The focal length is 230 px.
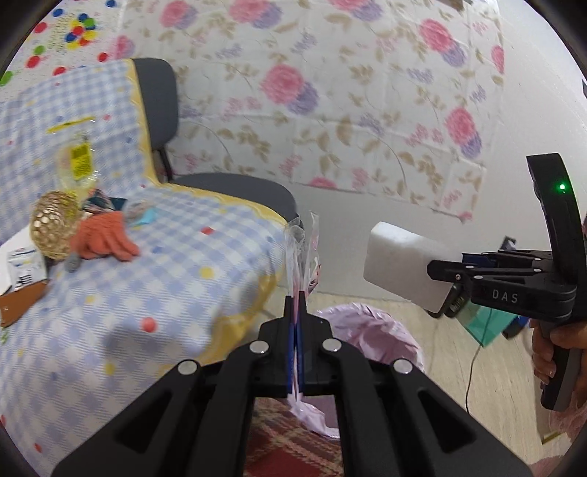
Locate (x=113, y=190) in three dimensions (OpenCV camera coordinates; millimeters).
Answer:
(-396, -126, 373)

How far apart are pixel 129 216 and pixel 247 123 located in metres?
0.389

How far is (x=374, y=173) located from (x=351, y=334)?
41.8 cm

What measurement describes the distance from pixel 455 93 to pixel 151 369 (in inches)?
31.60

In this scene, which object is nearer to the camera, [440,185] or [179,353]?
[179,353]

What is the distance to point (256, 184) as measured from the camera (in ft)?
1.360

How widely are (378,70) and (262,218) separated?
47.9 cm

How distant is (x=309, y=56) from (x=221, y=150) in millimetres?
361

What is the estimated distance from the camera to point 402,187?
1.877ft

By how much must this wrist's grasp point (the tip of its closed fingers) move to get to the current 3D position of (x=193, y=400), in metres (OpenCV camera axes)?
(-0.027, 0.007, -0.084)

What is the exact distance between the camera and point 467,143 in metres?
0.452

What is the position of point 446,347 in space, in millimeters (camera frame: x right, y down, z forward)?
(574, 374, 640)

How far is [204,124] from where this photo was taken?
543 mm

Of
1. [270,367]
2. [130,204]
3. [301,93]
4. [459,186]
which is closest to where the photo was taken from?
[270,367]

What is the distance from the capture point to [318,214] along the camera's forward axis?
66.1 cm

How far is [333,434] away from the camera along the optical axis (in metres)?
0.231

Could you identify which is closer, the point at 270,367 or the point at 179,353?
the point at 270,367

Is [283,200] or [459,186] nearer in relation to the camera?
[283,200]

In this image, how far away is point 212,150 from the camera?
58.8cm

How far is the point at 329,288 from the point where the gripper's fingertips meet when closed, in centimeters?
72.0

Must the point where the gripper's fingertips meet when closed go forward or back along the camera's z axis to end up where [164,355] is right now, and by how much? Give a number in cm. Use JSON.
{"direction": "forward", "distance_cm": 3.5}

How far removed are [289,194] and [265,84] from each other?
331 mm

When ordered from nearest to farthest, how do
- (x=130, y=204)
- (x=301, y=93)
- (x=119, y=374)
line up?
(x=119, y=374) < (x=130, y=204) < (x=301, y=93)

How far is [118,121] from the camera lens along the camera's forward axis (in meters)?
0.321

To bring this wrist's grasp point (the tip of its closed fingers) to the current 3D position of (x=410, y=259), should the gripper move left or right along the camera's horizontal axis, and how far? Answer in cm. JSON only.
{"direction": "right", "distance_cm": 11.7}

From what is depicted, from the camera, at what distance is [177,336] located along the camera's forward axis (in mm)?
182

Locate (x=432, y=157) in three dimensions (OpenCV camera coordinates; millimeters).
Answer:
(388, -248, 505)
